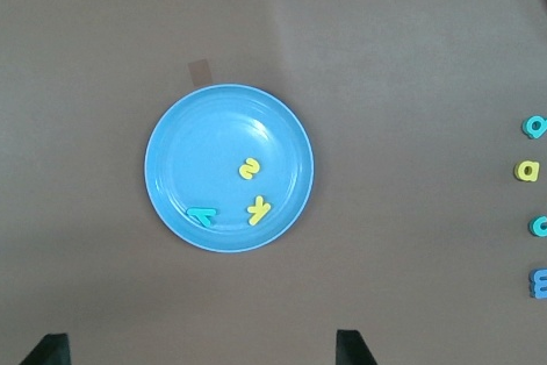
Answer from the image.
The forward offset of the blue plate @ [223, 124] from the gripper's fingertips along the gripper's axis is thirty-eight centimetres.
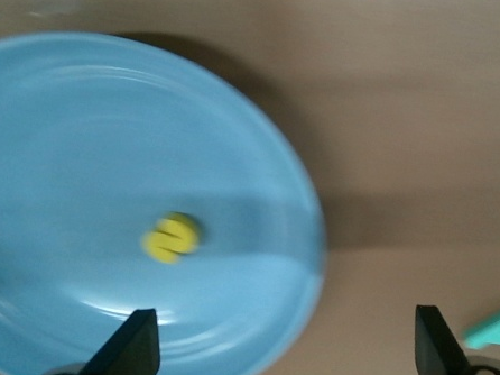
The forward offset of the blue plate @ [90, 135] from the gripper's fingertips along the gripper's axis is four centimetres.
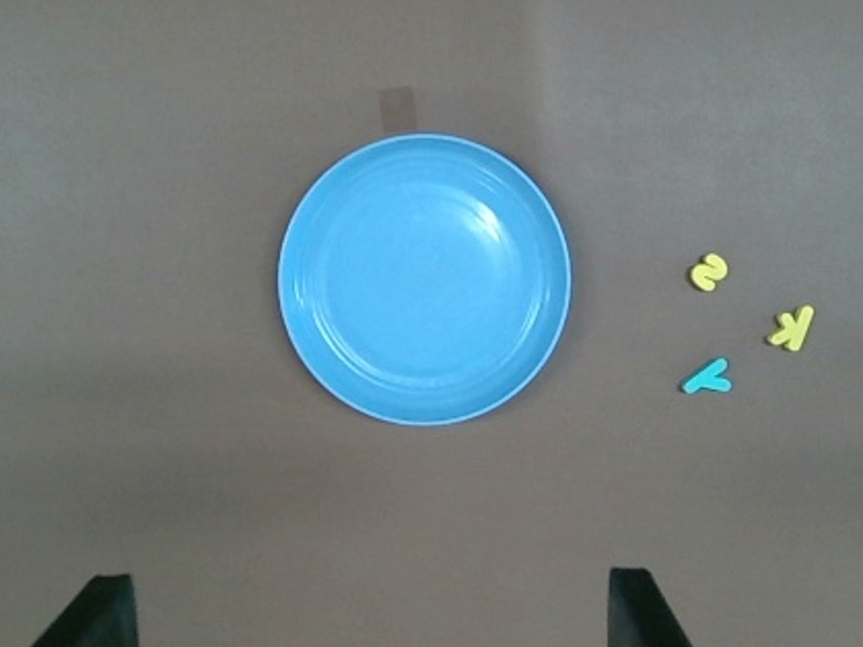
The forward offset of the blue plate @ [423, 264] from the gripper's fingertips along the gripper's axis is forty centimetres.
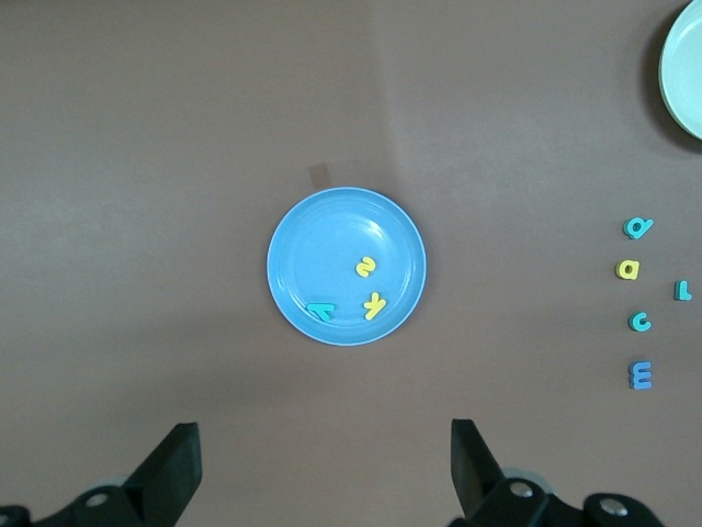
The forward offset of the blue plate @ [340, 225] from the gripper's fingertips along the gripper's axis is thirty-eight centimetres.
